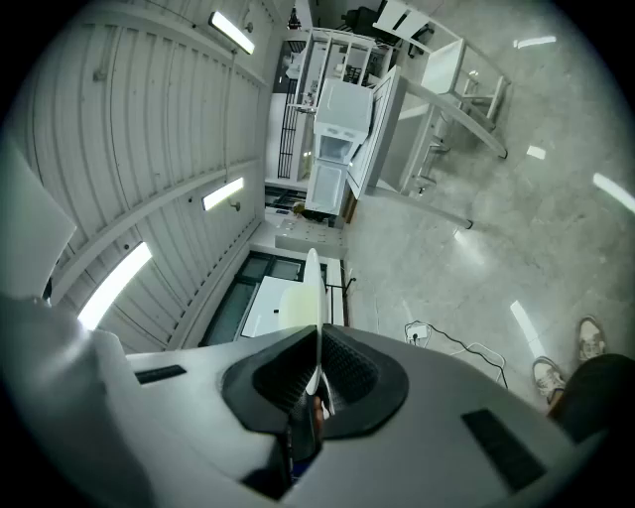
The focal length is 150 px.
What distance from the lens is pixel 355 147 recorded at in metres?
0.72

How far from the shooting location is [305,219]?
482.7 centimetres

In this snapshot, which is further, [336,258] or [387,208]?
[336,258]

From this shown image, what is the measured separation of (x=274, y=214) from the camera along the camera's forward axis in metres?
5.21

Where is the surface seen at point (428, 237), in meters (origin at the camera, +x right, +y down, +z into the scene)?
(0.916, -0.127, 1.111)

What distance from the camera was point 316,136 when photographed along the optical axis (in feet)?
2.22

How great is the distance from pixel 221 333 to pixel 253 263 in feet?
6.51

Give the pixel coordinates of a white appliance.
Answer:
(341, 106)

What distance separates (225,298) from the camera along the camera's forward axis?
2.94 m

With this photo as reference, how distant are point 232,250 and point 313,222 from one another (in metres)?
2.46

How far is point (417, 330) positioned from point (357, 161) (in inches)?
51.05

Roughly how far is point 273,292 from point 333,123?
256.6 centimetres

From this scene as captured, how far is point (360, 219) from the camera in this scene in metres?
3.09

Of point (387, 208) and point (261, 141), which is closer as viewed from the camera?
point (387, 208)

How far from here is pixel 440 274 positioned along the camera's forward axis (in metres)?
0.93

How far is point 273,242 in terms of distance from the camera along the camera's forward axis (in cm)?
410.0

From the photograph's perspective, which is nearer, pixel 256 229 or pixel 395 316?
pixel 395 316

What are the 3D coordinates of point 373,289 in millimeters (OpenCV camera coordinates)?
(739, 506, 1978)
